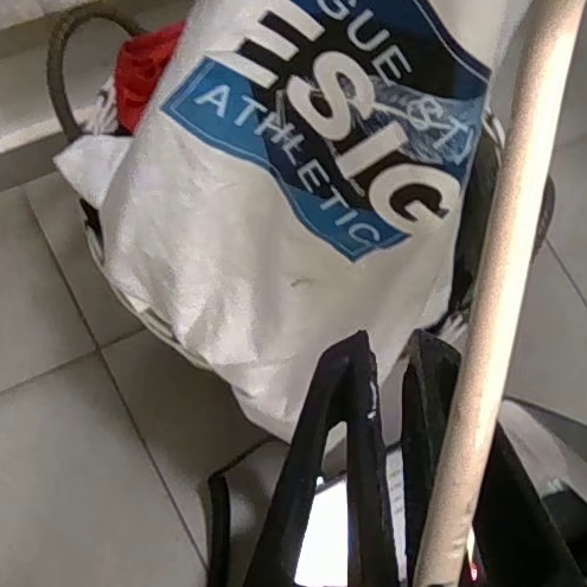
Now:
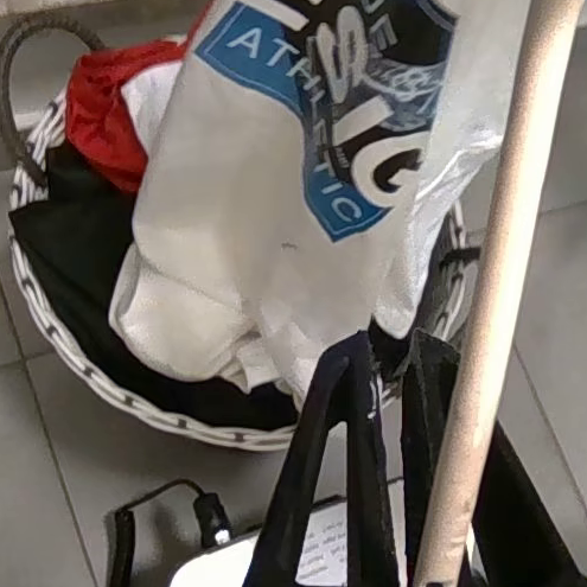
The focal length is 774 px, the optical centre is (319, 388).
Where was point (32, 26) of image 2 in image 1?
[77, 19]
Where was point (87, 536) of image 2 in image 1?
[182, 507]
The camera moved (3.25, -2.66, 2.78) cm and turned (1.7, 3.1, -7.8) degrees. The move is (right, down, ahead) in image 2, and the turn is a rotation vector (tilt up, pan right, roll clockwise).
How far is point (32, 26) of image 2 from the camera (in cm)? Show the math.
Match in image 1: (77, 19)
Lens distortion: small
Corrected for the turn = (77, 19) rotated by (-1.7, -3.1, 7.8) degrees = (86, 9)
Parallax in x = 86 - 32 = 54 px
Pixels from centre = 86 - 319 = -233 px
Depth = (focal length · move right - pixels from centre · move ahead) / parallax = (774 · 3.25 - (-233) · 2.78) / 54 = (2515.5 - (-647.74)) / 54 = 3163.24 / 54 = 58.6 cm
